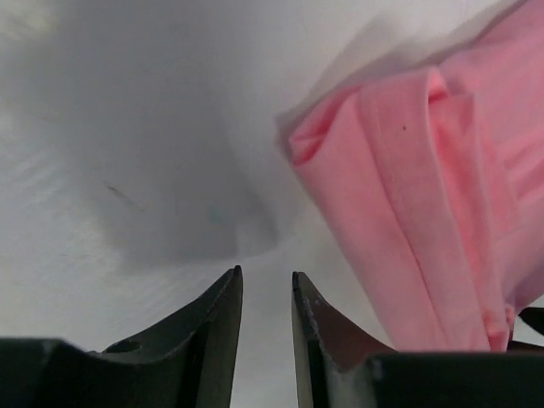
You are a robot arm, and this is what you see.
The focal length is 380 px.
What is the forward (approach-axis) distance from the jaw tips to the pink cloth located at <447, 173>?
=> About 4.6 cm
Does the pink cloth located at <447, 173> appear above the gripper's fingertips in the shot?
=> Yes
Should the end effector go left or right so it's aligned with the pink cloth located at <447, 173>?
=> Right
